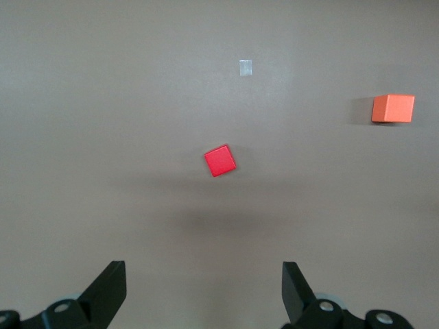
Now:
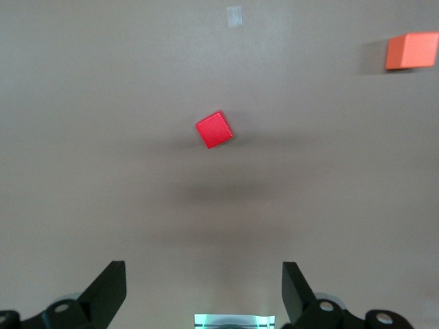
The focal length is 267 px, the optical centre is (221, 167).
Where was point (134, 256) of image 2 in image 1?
[131, 275]
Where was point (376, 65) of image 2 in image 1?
[364, 117]
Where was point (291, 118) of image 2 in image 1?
[289, 156]
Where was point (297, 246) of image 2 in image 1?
hidden
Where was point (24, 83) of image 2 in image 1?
[56, 106]
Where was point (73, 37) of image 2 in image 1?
[106, 72]
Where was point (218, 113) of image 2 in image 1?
[225, 146]
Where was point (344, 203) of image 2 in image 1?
[334, 238]
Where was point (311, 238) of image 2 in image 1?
[302, 271]
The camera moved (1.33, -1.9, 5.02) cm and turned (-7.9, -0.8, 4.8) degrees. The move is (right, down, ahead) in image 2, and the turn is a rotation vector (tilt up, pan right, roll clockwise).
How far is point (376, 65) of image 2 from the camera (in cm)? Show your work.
Match in image 1: (364, 117)
Lens distortion: small
With the camera's turn undone = (364, 117) rotated by (7.9, 0.8, -4.8) degrees = (368, 64)
Shift in x = 368 - 376 = -8 px, too small to triangulate
Depth by eye ~ 45.6 cm
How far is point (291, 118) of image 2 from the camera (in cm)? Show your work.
Match in image 1: (289, 156)
Lens distortion: small
With the camera's turn undone = (289, 156) rotated by (7.9, 0.8, -4.8) degrees = (291, 113)
Shift in y = 113 - 118 = -5 px, too small to triangulate
Depth by eye ~ 48.8 cm
